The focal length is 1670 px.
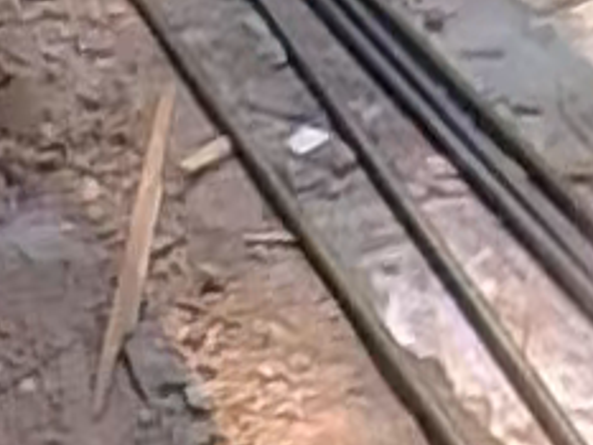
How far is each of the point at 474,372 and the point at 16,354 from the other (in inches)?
7.38

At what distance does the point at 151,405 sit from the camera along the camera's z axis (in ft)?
2.210

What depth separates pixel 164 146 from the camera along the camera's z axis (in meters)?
0.739

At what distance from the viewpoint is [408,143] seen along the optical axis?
76.1cm

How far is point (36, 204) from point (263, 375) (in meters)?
0.128

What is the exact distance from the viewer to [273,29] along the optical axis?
2.604 feet

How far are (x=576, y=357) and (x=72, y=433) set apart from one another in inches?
8.21

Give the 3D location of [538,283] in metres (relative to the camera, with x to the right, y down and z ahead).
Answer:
(0.102, 0.026, 0.723)

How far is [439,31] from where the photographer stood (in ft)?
2.685

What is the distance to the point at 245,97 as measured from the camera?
760mm

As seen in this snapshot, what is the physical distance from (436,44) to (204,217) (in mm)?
162

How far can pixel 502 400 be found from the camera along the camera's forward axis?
0.676 m

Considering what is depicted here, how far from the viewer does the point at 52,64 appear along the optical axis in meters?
0.754

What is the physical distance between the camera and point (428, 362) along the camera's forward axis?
0.685 metres

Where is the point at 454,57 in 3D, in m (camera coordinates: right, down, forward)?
(0.074, -0.079, 0.810)

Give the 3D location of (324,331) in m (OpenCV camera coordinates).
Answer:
(0.011, 0.045, 0.687)
